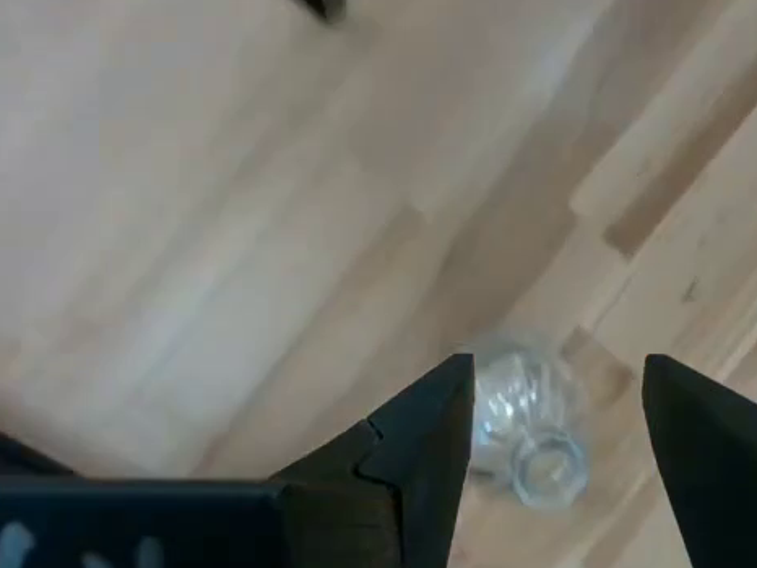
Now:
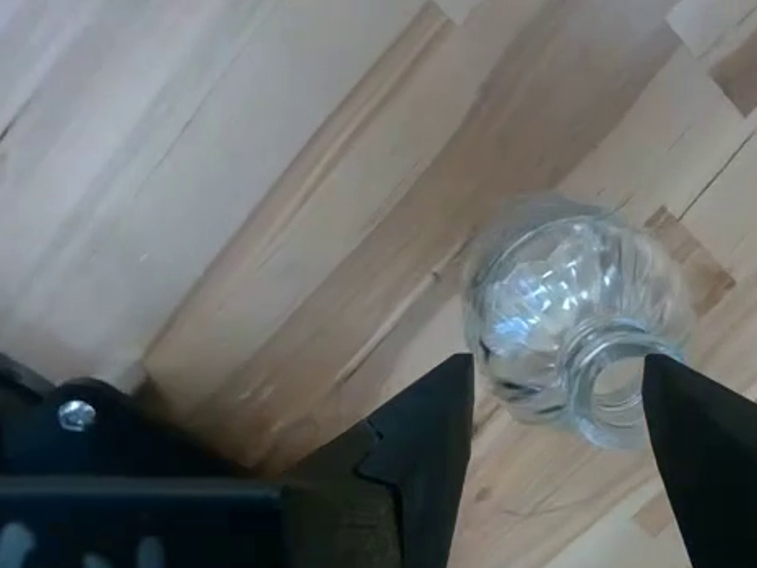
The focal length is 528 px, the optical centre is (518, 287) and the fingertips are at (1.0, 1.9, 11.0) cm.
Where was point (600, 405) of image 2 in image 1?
[536, 481]
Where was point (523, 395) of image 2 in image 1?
[486, 478]
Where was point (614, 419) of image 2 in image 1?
[547, 489]
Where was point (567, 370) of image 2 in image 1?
[512, 460]
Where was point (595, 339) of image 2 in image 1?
[529, 438]
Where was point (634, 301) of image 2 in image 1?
[551, 410]
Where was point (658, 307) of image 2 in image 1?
[568, 411]
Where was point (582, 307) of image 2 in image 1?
[519, 417]
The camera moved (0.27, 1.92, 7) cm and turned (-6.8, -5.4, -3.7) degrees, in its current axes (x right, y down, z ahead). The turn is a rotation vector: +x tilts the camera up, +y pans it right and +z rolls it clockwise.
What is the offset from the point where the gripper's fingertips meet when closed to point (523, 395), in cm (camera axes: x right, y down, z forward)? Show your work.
Same point in image 1: (486, 478)
Lens distortion: small, but the point shifts too little to triangulate reliably
Depth ~ 12.4 cm
Right of the camera = (x - centre x) * depth / focal length = (523 - 518) * 12.4 / 528 = 0.1 cm
Down from the camera = (y - centre y) * depth / focal length = (395 - 287) * 12.4 / 528 = 2.5 cm
Offset = (right, down, depth) - fingertips = (0.1, 2.5, 12.4) - (1.0, 1.9, 11.0) = (-0.9, 0.6, 1.4) cm
If I closed now, would that point be between the fingertips? maybe
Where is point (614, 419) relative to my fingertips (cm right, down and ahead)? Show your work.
Same point in image 1: (547, 489)
Lens distortion: small
With the camera's turn undone = (547, 489) rotated by (6.8, 5.4, 3.7) degrees = (585, 424)
Shift in x = 585 - 614 = -29 px
Pixels from centre = 585 - 518 = 67 px
Depth = (focal length * move right - pixels from centre * move ahead) / shift = (528 * 0.27 - 67 * 7) / (-29) = (142.56 - 469) / (-29) = -326.44 / (-29) = 11.3 cm
Right of the camera = (x - centre x) * depth / focal length = (614 - 518) * 11.3 / 528 = 2.1 cm
Down from the camera = (y - centre y) * depth / focal length = (419 - 287) * 11.3 / 528 = 2.8 cm
Offset = (right, down, depth) - fingertips = (2.1, 2.8, 11.3) - (1.0, 1.9, 11.0) = (1.1, 0.9, 0.3) cm
If I closed now, would that point be between the fingertips? yes
